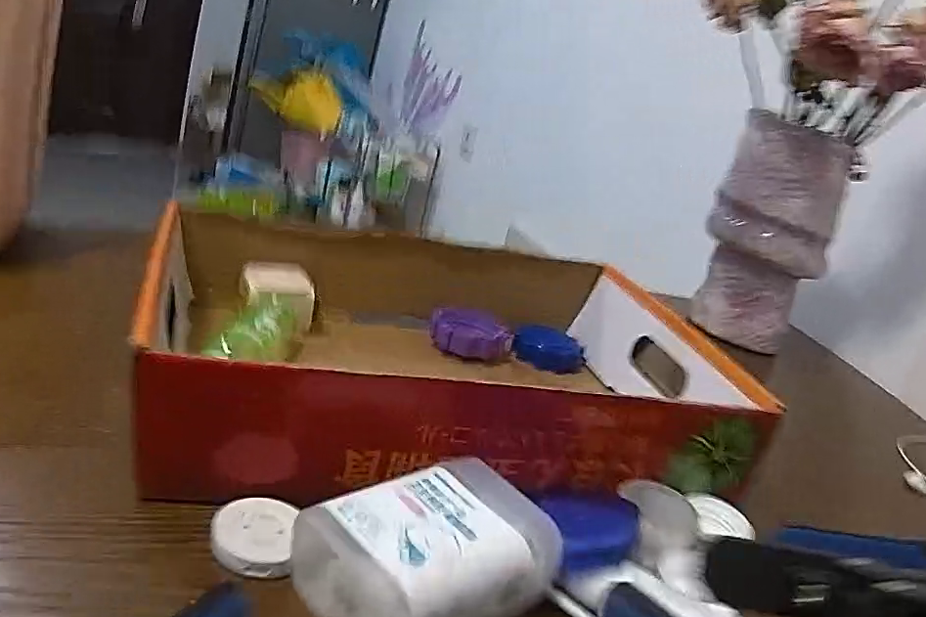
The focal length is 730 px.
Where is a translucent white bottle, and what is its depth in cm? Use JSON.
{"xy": [407, 566], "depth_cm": 23.7}
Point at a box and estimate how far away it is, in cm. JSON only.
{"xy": [369, 403], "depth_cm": 29.6}
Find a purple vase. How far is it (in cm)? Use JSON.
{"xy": [781, 196], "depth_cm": 62.4}
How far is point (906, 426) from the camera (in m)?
0.638
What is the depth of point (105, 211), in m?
2.992
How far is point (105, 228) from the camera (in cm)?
58.3
